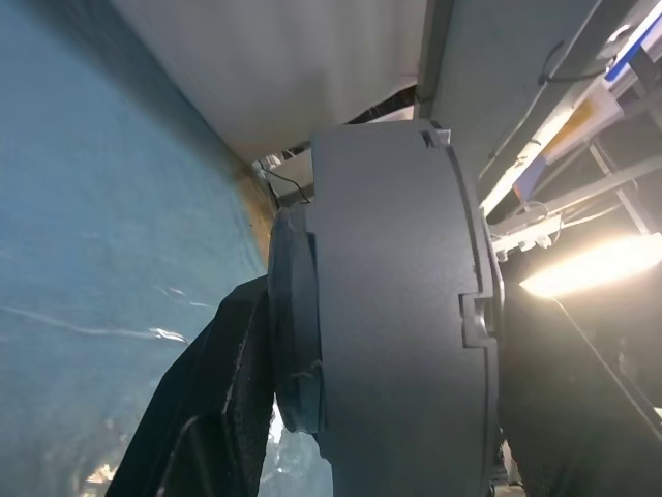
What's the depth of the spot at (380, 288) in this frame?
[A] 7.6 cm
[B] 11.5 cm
[A] 7.6 cm
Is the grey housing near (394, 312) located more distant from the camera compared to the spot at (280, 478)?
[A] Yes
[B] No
[B] No
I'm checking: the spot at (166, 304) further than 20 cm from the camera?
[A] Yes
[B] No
[A] Yes
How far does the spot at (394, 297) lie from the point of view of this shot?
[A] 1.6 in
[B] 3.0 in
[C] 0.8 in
[B] 3.0 in
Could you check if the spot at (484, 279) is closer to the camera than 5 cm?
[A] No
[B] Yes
[A] No
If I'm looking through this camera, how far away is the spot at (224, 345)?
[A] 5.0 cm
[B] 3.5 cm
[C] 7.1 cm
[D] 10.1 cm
[C] 7.1 cm
